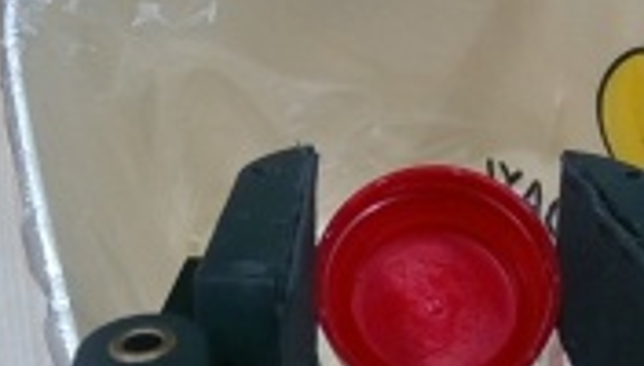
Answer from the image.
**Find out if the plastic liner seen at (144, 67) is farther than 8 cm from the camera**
yes

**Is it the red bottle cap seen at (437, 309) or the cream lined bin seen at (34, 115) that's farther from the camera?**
cream lined bin

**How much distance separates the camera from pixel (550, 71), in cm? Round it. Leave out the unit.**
25

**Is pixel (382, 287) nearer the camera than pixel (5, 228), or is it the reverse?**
pixel (382, 287)

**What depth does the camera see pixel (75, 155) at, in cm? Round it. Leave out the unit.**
15

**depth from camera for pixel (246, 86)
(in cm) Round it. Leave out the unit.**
21

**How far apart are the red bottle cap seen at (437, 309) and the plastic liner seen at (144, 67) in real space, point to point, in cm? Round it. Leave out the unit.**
11

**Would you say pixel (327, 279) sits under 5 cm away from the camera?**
no

